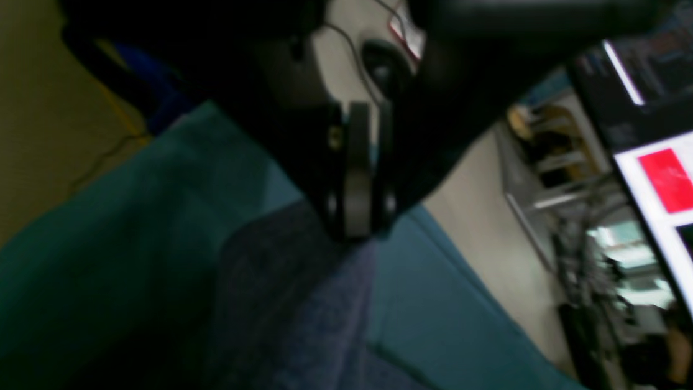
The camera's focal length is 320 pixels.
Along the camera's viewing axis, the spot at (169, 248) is 15.7 cm out.
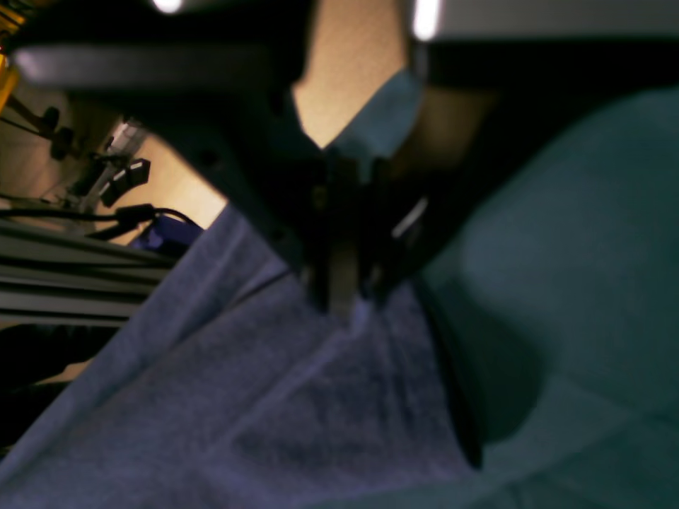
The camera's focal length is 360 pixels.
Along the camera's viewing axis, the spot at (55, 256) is 34.0 cm out.
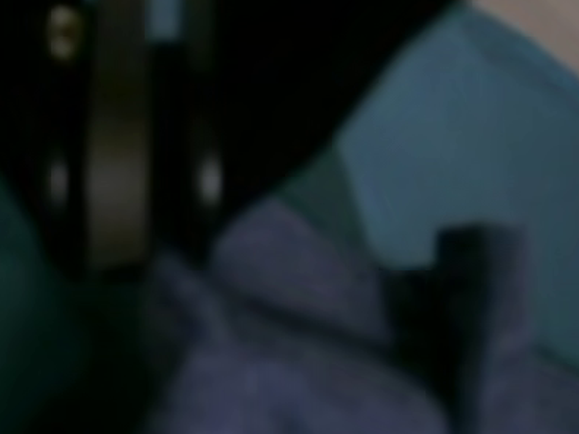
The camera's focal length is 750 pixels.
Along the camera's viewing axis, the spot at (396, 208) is 21.8 cm out.
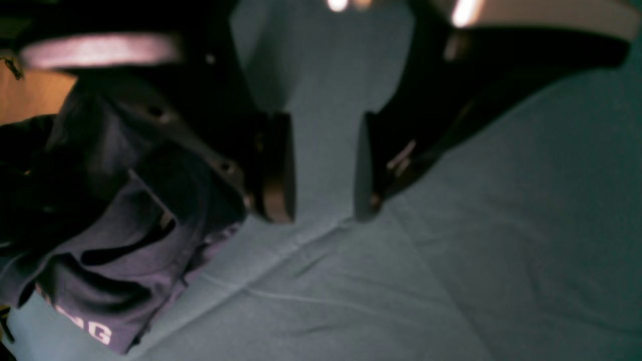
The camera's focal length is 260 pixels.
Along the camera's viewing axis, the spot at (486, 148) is 15.1 cm out.
